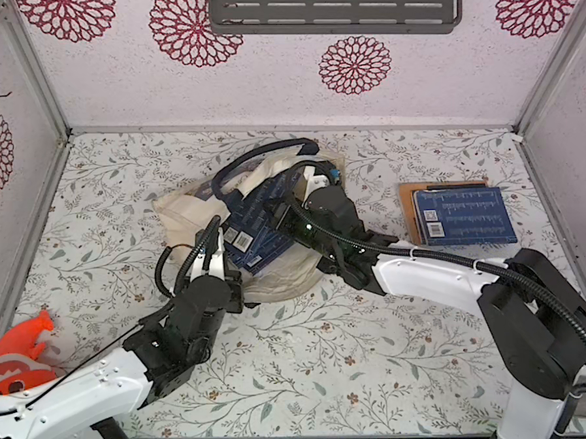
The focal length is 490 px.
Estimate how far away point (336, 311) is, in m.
0.934
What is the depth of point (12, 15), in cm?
99.5
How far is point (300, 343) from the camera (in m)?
0.889
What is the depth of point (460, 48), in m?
1.110
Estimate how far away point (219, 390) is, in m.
0.838
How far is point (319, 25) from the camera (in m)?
0.954
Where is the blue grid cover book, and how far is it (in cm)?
(445, 217), 102.8 cm
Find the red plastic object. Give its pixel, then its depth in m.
(13, 366), 0.782 m
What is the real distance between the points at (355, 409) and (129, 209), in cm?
61.7
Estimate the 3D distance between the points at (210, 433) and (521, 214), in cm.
78.7
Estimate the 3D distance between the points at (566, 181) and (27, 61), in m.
1.242
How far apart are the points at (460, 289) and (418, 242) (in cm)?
47.2
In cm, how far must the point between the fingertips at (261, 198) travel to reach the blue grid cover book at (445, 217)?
41.4
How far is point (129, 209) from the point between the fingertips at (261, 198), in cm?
35.9
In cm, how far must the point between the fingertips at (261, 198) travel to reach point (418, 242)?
36.1
